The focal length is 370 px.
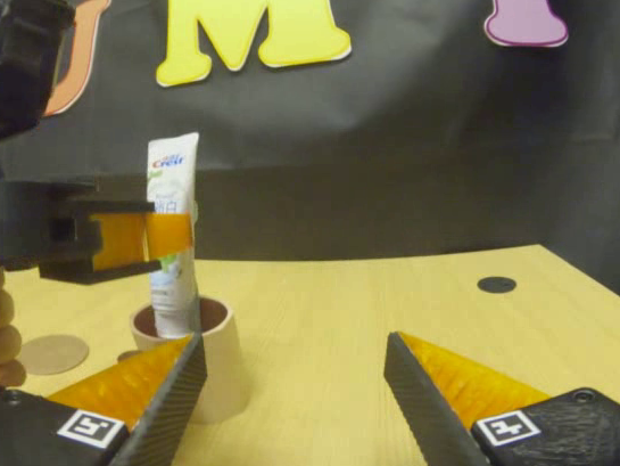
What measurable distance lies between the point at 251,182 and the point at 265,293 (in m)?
0.20

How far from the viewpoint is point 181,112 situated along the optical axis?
556 mm

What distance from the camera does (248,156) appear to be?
1.819 feet

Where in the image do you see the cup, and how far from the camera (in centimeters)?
(221, 374), 24.0 centimeters

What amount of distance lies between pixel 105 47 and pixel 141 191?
0.35 m

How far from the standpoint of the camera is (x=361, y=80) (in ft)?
1.59

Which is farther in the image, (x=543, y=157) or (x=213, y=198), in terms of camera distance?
(x=213, y=198)

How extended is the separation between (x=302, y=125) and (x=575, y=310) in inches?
18.61

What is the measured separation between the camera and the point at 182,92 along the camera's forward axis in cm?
54.9

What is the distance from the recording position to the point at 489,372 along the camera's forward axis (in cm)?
10.8

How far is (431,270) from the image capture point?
51.1cm

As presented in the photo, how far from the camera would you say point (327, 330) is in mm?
388

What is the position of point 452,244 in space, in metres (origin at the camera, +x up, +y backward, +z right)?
(-0.026, -0.565, 0.231)

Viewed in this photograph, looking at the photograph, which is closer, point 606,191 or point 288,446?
point 288,446

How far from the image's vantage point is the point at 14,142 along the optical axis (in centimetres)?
62.2

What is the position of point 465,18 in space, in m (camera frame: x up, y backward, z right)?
(0.346, -0.412, 0.237)

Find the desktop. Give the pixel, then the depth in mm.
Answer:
[363,310], 425 mm

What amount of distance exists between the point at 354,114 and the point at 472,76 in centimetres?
19.2
